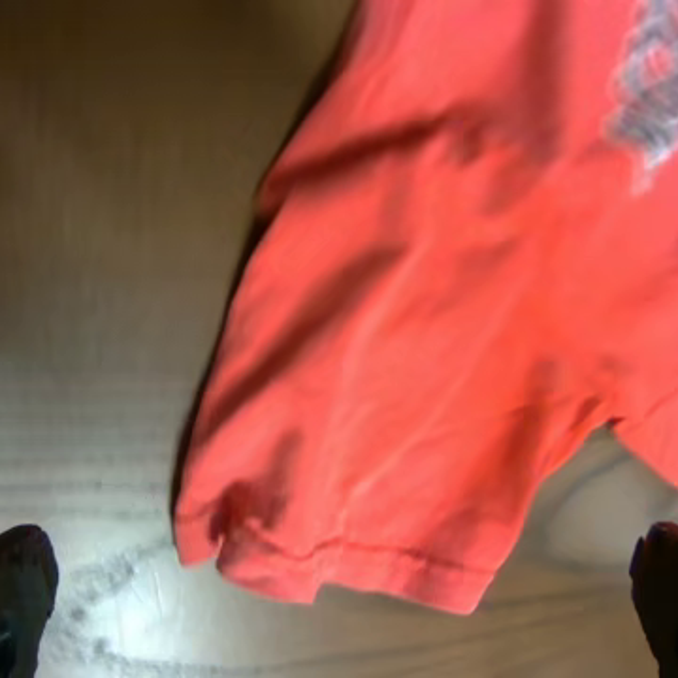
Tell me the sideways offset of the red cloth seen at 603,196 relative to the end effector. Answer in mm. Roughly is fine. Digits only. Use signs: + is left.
-117
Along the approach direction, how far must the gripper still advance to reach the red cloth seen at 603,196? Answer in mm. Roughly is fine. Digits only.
207
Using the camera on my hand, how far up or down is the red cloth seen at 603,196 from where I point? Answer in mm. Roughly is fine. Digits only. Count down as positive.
-9
